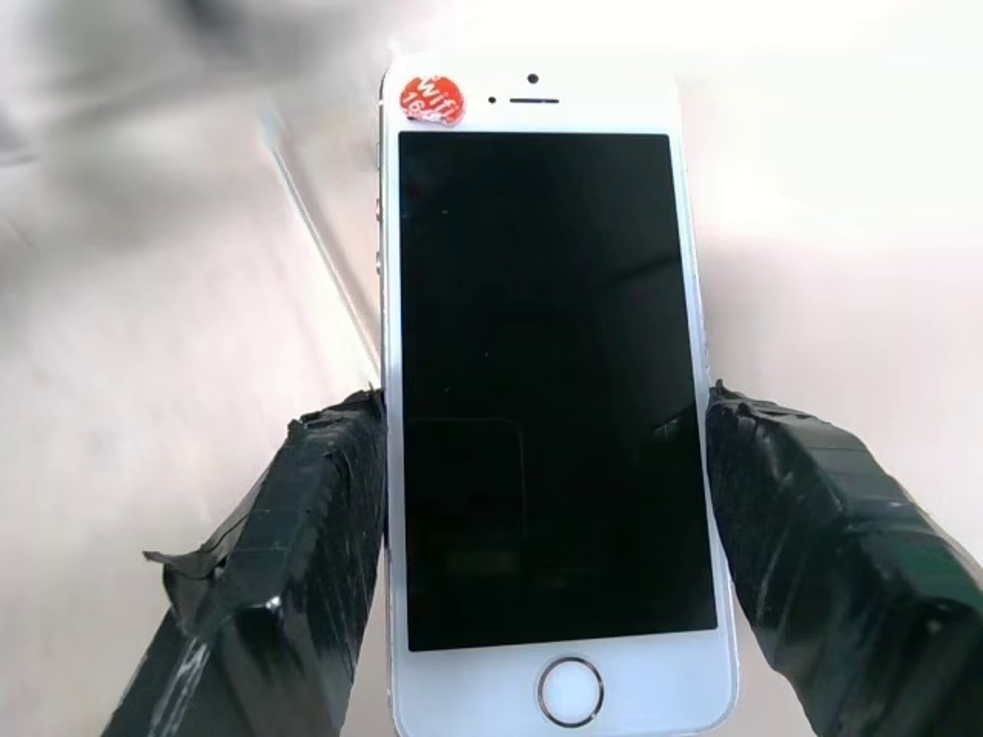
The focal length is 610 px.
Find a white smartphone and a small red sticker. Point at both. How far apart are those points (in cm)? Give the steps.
White smartphone: pixel (561, 584), depth ≈ 9.4 cm
Small red sticker: pixel (432, 99), depth ≈ 11.2 cm
Offset across the image ≈ 8.6 cm
Depth offset = 11.2 − 9.4 = 1.8 cm
Distance = √(offset across the image² + depth offset²) = √(8.6² + 1.8²) = 8.8 cm
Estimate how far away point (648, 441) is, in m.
0.098
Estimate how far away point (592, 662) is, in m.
0.093
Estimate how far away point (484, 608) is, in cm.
9.3
